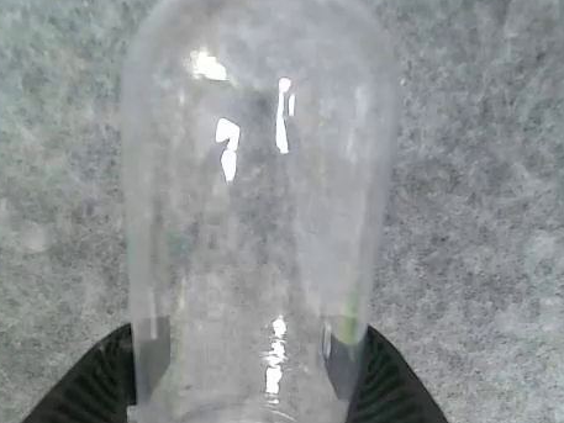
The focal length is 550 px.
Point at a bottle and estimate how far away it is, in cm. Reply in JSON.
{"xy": [261, 83], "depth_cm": 12.2}
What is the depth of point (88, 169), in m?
0.138
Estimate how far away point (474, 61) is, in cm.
13.8
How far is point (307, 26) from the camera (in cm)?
12.0
